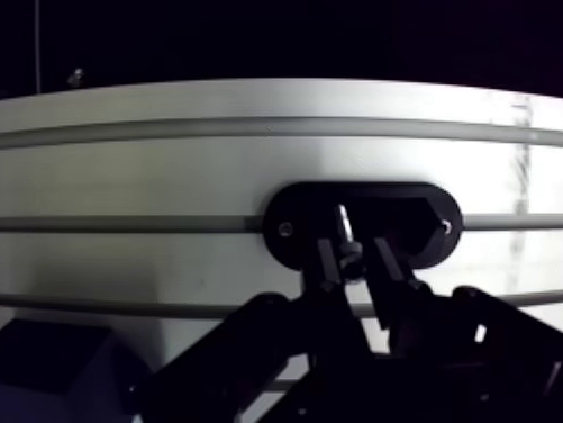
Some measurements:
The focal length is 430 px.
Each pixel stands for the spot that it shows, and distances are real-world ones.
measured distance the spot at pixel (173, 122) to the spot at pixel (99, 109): 4.2 centimeters
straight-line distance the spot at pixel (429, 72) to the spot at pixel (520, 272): 13.0 centimeters
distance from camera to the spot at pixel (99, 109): 20.9 centimeters
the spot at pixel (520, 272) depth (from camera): 22.9 centimeters
